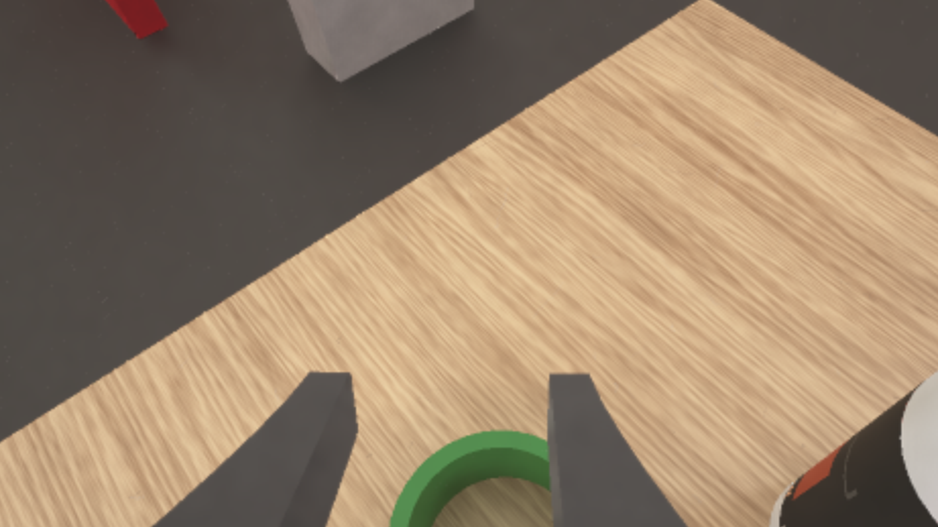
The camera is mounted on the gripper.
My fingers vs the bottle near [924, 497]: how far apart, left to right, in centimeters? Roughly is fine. Should be 13 cm right.
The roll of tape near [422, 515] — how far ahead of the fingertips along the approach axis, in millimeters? It's 130 mm.
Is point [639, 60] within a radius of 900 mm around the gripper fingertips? yes
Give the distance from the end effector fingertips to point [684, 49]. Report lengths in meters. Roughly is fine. 0.45 m away.
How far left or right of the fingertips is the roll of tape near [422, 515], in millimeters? Should be 32 mm left.
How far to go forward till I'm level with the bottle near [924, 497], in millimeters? 55 mm ahead.
